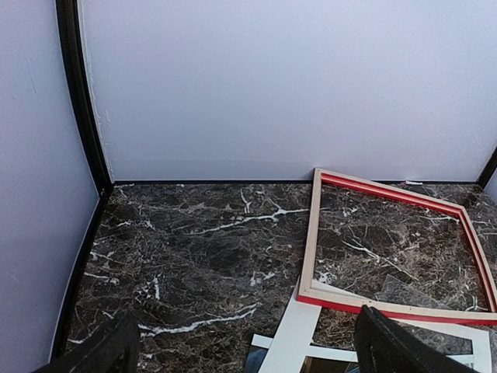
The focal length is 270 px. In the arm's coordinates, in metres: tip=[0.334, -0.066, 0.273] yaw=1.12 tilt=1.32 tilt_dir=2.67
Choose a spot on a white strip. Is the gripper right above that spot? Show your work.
White strip: at (285, 357)
Spot straight below the gripper: below the picture
Offset right in the picture: about 0.076 m
Offset up in the picture: about 0.057 m
Picture right, in the arm's axes = (cos(yaw), sin(yaw)) = (cos(1.12), sin(1.12)) = (0.436, 0.900)
Picture up, in the arm's axes = (-sin(yaw), cos(yaw)) = (-0.900, 0.436)
Move = offset right * picture right + offset up * picture up = 0.076 * (0.436, 0.900) + 0.057 * (-0.900, 0.436) = (-0.018, 0.093) m
New position = tip + move = (0.334, -0.066) + (-0.018, 0.093) = (0.316, 0.027) m
Length of the move = sqrt((-0.018)^2 + 0.093^2) = 0.095 m
Lined up (within 0.02 m)? 0.095 >= 0.02, so no
